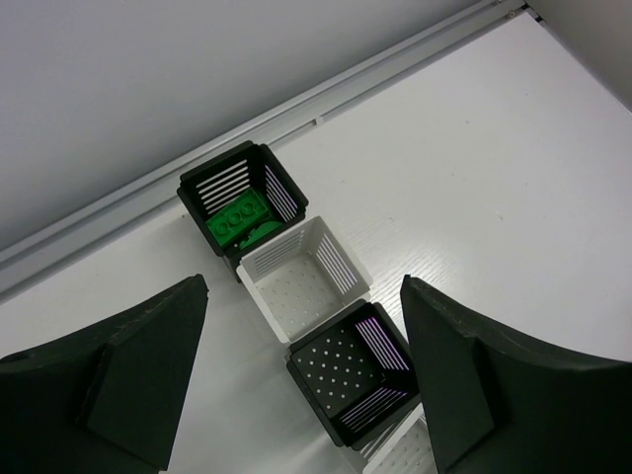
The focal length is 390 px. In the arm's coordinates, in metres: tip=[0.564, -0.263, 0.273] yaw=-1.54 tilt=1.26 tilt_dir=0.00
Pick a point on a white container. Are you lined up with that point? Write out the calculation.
White container: pixel (301, 276)
Spot straight below the gripper: (291, 338)
Gap right in the picture: about 0.011 m
Gap up in the picture: about 0.076 m
Picture right, in the arm's axes = (cos(yaw), sin(yaw)) = (cos(-1.54), sin(-1.54)) = (0.031, -1.000)
Picture up, in the arm's axes = (-sin(yaw), cos(yaw)) = (1.000, 0.031)
Move = gap right * picture right + gap up * picture up = 0.011 * (0.031, -1.000) + 0.076 * (1.000, 0.031) = (0.076, -0.009) m
Target = tip + move = (0.564, -0.263) + (0.076, -0.009) = (0.640, -0.272) m
Distance to move = sqrt(0.076^2 + (-0.009)^2) = 0.077 m
Lined up (within 0.02 m)? 0.077 >= 0.02, so no
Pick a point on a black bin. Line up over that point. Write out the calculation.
Black bin: pixel (249, 165)
Spot straight below the gripper: (291, 338)
Gap right in the picture: about -0.042 m
Gap up in the picture: about 0.155 m
Picture right, in the arm's axes = (cos(yaw), sin(yaw)) = (cos(-1.54), sin(-1.54)) = (0.031, -1.000)
Picture up, in the arm's axes = (-sin(yaw), cos(yaw)) = (1.000, 0.031)
Move = gap right * picture right + gap up * picture up = -0.042 * (0.031, -1.000) + 0.155 * (1.000, 0.031) = (0.154, 0.047) m
Target = tip + move = (0.564, -0.263) + (0.154, 0.047) = (0.718, -0.216) m
Distance to move = sqrt(0.154^2 + 0.047^2) = 0.161 m
Lined up before moving (within 0.02 m)? 0.161 >= 0.02, so no
